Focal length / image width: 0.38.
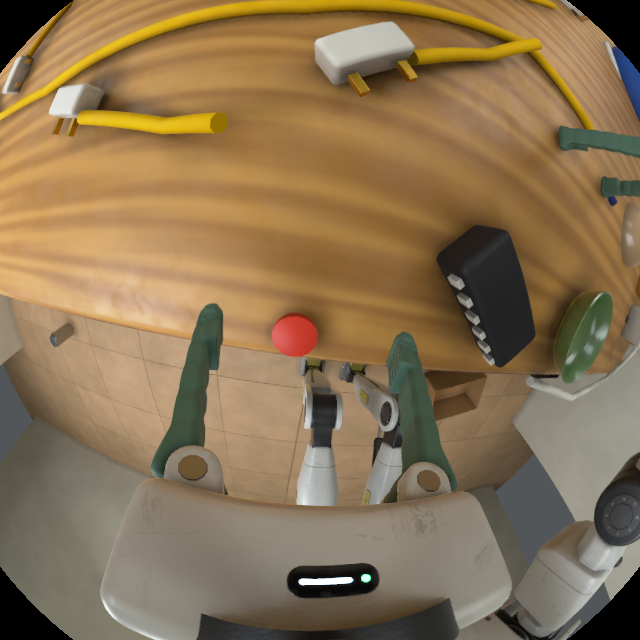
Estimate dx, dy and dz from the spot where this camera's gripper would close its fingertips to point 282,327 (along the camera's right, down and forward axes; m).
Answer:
(-0.023, -0.006, 0.025)

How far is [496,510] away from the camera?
1684 mm

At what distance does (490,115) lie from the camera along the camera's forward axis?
133 millimetres

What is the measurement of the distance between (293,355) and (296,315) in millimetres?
38

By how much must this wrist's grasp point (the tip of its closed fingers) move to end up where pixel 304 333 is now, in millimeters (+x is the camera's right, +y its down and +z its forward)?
(-5, -1, 27)

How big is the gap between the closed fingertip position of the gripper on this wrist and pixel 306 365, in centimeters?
86.0

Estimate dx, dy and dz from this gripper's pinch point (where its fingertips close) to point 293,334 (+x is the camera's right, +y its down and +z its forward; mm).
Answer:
(-14, 0, 27)

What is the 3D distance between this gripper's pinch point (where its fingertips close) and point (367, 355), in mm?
84

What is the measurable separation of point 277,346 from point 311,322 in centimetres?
3.7

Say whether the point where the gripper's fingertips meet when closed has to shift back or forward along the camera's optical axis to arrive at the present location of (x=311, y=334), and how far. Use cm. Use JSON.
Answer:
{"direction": "forward", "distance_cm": 2.9}

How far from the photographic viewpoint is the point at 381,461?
553 millimetres

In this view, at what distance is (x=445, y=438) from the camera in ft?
4.726

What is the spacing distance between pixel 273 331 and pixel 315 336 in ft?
0.118

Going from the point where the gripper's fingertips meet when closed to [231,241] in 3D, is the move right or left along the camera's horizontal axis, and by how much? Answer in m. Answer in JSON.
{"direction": "left", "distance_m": 0.065}

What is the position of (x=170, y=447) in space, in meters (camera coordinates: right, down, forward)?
(-0.049, 0.042, 0.062)

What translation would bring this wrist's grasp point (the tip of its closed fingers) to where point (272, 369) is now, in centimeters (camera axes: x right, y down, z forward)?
(-21.4, 21.9, 93.1)

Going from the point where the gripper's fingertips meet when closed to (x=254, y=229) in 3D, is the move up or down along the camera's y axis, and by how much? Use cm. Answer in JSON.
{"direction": "up", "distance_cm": 8.5}

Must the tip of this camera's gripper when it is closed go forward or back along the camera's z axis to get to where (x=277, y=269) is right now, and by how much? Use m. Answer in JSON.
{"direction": "forward", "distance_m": 0.020}

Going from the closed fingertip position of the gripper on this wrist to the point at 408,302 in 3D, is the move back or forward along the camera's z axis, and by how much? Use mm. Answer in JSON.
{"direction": "forward", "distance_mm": 37}

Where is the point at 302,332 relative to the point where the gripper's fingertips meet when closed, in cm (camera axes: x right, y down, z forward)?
(-0.6, -0.2, 2.7)
